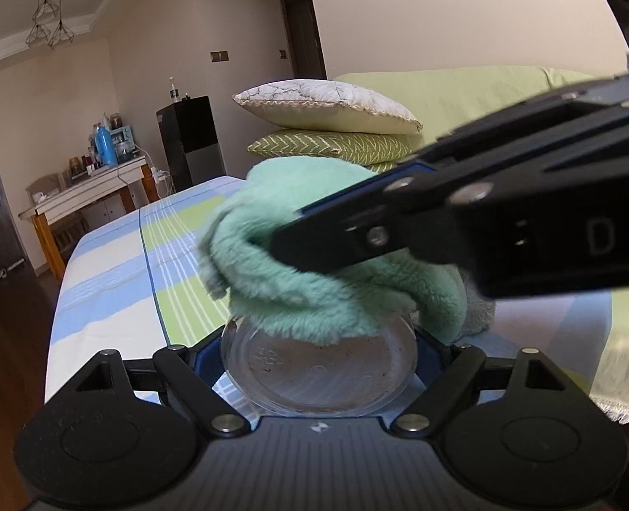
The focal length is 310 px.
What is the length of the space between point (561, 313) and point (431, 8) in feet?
4.106

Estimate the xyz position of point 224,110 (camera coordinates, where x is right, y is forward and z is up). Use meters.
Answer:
(-0.664, 2.084, 1.069)

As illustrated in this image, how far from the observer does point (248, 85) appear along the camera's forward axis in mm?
2195

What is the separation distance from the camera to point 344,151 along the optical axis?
746 mm

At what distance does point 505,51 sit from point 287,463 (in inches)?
48.85

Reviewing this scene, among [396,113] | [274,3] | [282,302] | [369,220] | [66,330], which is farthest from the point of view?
[274,3]

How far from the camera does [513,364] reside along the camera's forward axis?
0.084 metres

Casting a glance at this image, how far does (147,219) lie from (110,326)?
36.2cm

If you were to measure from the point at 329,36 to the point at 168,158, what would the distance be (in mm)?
1422

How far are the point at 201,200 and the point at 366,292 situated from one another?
1.859 ft

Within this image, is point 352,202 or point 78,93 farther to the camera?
point 78,93

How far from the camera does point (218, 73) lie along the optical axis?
1.965 m

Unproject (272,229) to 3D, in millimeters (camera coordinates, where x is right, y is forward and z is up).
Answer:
(-13, 99, 8)

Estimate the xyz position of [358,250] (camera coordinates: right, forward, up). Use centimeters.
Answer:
(1.2, 8.4, 0.1)

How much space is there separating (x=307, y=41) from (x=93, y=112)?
238.8 cm

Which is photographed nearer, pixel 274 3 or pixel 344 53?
pixel 344 53

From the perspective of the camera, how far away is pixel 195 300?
275 millimetres

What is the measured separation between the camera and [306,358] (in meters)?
0.115

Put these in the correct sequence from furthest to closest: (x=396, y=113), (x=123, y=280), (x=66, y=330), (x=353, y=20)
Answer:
(x=353, y=20) > (x=396, y=113) > (x=123, y=280) > (x=66, y=330)

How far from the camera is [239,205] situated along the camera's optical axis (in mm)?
97

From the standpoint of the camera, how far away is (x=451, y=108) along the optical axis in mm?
919

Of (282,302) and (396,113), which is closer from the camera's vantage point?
(282,302)

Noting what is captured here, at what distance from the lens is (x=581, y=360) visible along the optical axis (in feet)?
0.437
